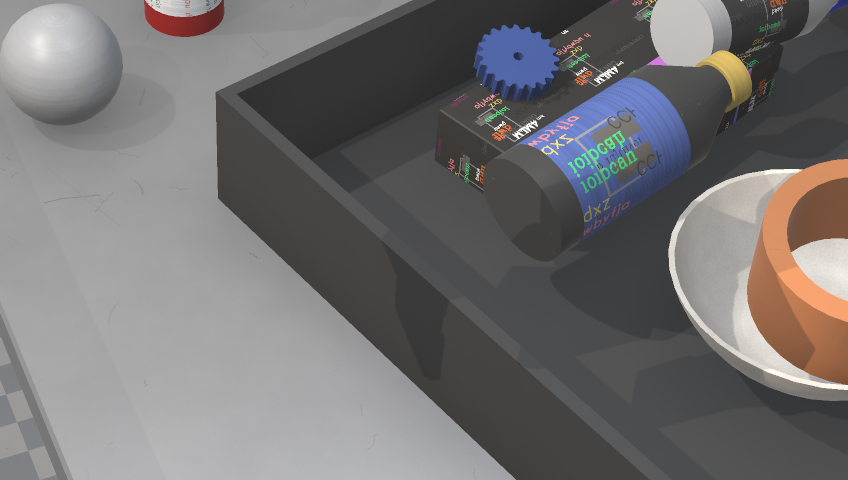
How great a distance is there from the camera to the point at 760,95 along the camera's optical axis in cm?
105.8

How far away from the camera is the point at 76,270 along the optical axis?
0.94m

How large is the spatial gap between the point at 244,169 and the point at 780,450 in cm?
30.5

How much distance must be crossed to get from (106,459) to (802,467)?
0.33m

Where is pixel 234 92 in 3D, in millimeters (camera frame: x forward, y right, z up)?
(932, -97, 75)

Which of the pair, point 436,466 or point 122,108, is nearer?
point 436,466

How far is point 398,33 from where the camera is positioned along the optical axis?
993 millimetres

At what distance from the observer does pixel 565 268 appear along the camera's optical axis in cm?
95.9

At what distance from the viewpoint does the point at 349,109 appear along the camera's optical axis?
3.292 ft

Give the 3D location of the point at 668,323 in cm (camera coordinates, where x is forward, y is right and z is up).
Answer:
(93.5, 12.5, -4.3)

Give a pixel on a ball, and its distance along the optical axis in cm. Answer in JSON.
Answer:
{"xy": [61, 64], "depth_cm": 97.1}

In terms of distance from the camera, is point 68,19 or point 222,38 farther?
point 222,38

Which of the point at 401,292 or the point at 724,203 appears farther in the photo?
the point at 724,203

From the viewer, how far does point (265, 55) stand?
1073 millimetres

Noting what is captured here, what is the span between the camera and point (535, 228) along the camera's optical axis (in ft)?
2.94

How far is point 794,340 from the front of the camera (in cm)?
84.8

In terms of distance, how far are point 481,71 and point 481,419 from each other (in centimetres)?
22.0

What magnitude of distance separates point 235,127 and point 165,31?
0.17 meters
